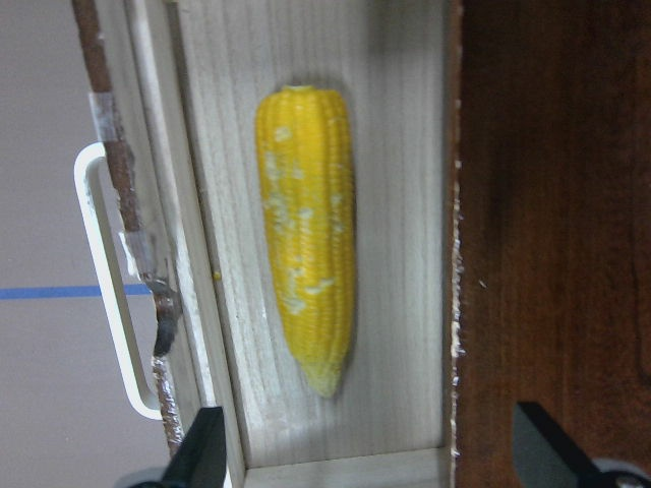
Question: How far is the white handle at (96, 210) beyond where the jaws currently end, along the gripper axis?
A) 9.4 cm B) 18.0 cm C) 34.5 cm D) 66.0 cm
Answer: A

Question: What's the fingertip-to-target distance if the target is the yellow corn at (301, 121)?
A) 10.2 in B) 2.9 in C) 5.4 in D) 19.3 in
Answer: C

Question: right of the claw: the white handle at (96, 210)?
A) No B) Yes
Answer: A

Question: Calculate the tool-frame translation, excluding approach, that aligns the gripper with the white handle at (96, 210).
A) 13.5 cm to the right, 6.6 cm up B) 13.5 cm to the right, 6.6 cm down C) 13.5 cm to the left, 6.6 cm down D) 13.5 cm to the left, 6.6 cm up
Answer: D

